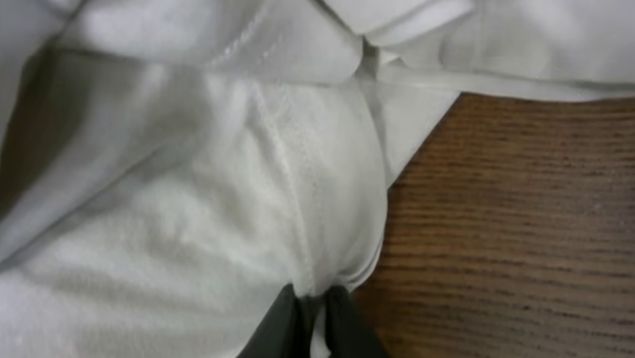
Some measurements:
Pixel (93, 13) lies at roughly 9 centimeters from the camera.
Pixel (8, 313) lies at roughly 11 centimeters from the camera.
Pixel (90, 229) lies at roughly 11 centimeters from the camera.
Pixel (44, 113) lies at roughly 10 centimeters from the camera.
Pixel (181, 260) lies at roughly 10 centimeters from the camera.
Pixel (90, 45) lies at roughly 10 centimeters from the camera.
